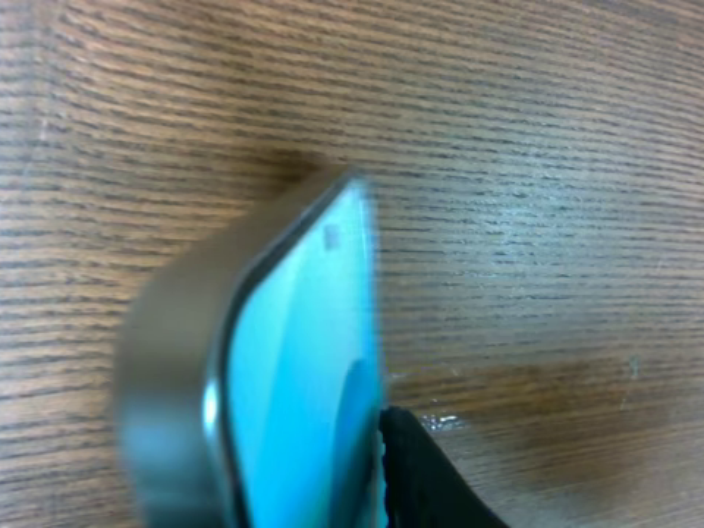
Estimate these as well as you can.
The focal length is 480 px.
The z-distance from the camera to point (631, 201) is 12.7 cm.
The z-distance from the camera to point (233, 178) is 8.7 cm.
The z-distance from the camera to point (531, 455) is 13.7 cm.
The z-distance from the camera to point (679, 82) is 12.3 cm.
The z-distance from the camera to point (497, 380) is 12.4 cm.
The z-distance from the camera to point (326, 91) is 8.9 cm.
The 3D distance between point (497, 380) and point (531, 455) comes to 3.1 cm.
